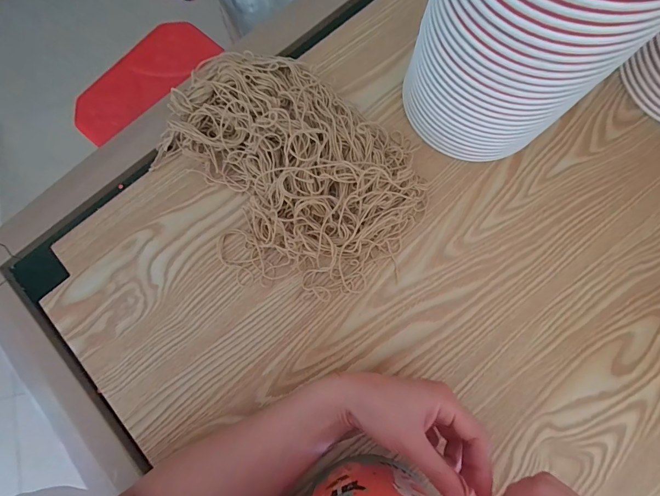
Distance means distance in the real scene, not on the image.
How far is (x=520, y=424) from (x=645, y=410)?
12.2 cm

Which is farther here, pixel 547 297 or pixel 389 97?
pixel 389 97

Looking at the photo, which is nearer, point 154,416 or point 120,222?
point 154,416

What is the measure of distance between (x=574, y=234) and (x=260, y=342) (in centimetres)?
35.2

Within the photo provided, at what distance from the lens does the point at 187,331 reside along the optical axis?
1.121 ft

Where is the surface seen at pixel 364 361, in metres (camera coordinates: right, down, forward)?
(0.035, 0.114, 0.335)

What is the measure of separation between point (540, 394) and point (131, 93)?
755 millimetres

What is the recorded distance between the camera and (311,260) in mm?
349

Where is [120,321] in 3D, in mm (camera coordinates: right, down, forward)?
(-216, 76, 343)

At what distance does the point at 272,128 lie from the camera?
327mm

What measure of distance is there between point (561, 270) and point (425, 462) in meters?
0.24

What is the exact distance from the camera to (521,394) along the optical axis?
32.6 centimetres

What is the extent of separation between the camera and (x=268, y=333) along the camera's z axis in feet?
1.12

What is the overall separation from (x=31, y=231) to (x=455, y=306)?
0.46m

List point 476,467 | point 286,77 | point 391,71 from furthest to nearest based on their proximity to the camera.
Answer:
point 391,71 → point 286,77 → point 476,467

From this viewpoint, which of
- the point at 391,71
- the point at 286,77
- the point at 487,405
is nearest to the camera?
the point at 487,405

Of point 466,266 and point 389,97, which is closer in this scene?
point 466,266

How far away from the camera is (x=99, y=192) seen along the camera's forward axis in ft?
1.22

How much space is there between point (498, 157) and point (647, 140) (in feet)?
0.56

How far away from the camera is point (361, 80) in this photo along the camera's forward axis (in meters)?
0.39

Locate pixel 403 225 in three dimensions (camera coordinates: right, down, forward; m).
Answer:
(0.077, -0.023, 0.350)

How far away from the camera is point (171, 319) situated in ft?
1.13

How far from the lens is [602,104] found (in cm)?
38.5
